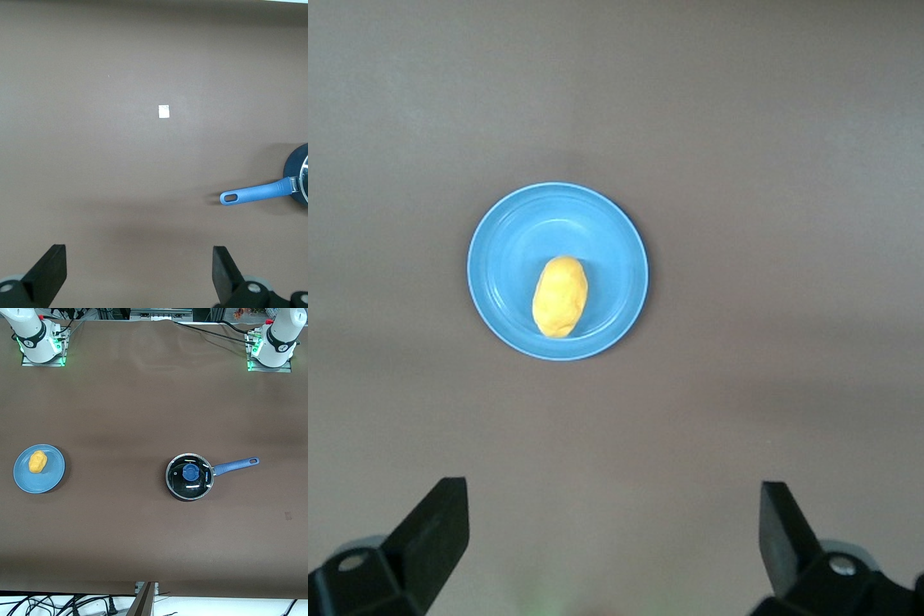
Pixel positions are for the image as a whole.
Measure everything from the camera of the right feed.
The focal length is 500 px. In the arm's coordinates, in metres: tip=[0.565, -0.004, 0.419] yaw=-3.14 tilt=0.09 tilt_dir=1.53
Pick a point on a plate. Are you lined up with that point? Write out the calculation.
Plate: pixel (617, 243)
Spot straight below the gripper: (639, 290)
Error right in the image ≈ -0.024 m
Error up in the image ≈ 0.053 m
Image right, in the arm's axes = (cos(yaw), sin(yaw)) = (cos(-3.14), sin(-3.14)) = (-1.000, -0.002)
Image up, in the arm's axes = (-sin(yaw), cos(yaw)) = (0.002, -1.000)
Move = error right × image right + error up × image up = -0.024 × (-1.000, -0.002) + 0.053 × (0.002, -1.000) = (0.024, -0.053) m
New position = tip + move = (0.565, -0.004) + (0.024, -0.053) = (0.589, -0.057) m
Distance to move = √(0.024² + (-0.053)²) = 0.058 m
Lined up (within 0.02 m)? 0.058 ≥ 0.02, so no
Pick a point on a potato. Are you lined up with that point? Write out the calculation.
Potato: pixel (560, 298)
Spot straight below the gripper: (639, 290)
Error right in the image ≈ -0.082 m
Error up in the image ≈ -0.001 m
Image right, in the arm's axes = (cos(yaw), sin(yaw)) = (cos(-3.14), sin(-3.14)) = (-1.000, -0.002)
Image up, in the arm's axes = (-sin(yaw), cos(yaw)) = (0.002, -1.000)
Move = error right × image right + error up × image up = -0.082 × (-1.000, -0.002) + (-0.001) × (0.002, -1.000) = (0.082, 0.001) m
New position = tip + move = (0.565, -0.004) + (0.082, 0.001) = (0.647, -0.003) m
Distance to move = √(0.082² + 0.001²) = 0.082 m
Lined up (within 0.02 m)? 0.082 ≥ 0.02, so no
